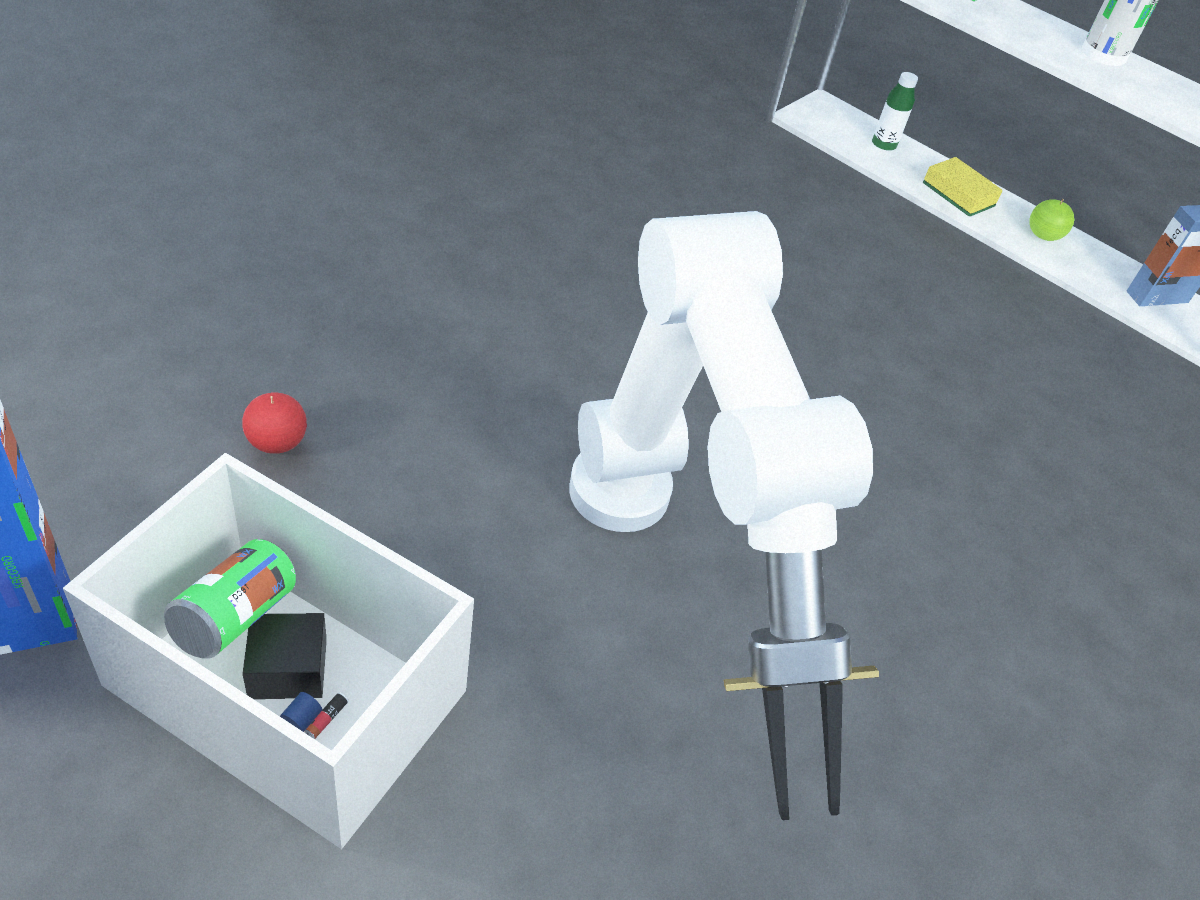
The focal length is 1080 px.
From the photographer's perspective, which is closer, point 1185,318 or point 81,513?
point 81,513

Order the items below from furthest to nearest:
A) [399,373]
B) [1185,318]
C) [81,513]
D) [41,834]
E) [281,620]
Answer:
[1185,318] > [399,373] > [81,513] > [281,620] > [41,834]

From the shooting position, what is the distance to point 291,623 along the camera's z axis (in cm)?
109.4

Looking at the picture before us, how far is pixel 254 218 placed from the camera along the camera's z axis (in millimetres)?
1600

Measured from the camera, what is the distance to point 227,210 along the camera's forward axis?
63.15 inches

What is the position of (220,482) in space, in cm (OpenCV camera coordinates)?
(-37.8, 3.2, 108.0)

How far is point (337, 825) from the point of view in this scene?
968 millimetres

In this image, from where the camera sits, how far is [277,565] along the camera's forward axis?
1.080m

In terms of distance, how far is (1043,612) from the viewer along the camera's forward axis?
1.306 m

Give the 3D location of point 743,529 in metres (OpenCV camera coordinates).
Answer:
(0.176, 0.097, 1.329)

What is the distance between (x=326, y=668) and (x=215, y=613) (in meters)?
0.157

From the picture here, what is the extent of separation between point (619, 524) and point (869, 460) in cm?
46.6

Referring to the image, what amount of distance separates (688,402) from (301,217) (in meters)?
0.649

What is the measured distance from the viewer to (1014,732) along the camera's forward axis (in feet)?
3.897

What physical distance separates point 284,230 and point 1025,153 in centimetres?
135.9

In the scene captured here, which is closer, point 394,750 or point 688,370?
point 394,750

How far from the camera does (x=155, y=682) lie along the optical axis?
985 millimetres
